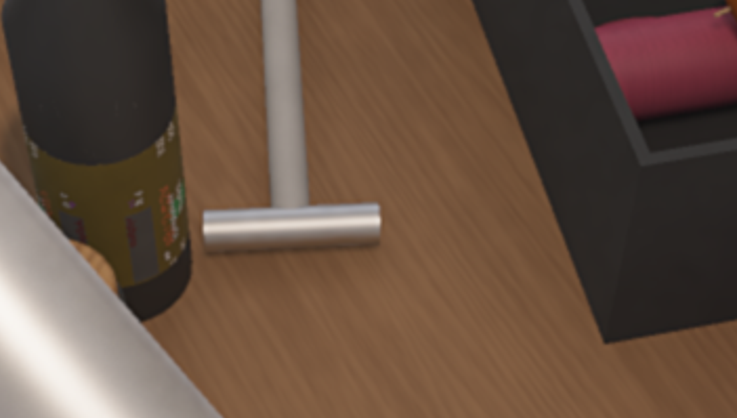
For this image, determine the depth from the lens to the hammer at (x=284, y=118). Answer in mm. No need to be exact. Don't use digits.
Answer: one thousand one hundred forty-seven millimetres
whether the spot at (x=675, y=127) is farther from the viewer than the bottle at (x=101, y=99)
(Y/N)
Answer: Y
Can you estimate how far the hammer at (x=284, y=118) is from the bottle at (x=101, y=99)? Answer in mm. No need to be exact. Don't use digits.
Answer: two hundred fifty millimetres
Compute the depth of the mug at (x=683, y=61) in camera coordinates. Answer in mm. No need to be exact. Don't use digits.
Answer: one thousand one hundred thirty-five millimetres
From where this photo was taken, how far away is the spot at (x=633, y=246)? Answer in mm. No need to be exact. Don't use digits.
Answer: nine hundred ninety-seven millimetres
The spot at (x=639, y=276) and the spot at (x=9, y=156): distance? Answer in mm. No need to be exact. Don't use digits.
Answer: four hundred twenty-four millimetres
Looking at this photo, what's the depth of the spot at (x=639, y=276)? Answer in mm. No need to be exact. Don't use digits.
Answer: one thousand twenty-two millimetres
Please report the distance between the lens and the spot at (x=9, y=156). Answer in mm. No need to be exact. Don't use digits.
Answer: one thousand one hundred fifty-six millimetres
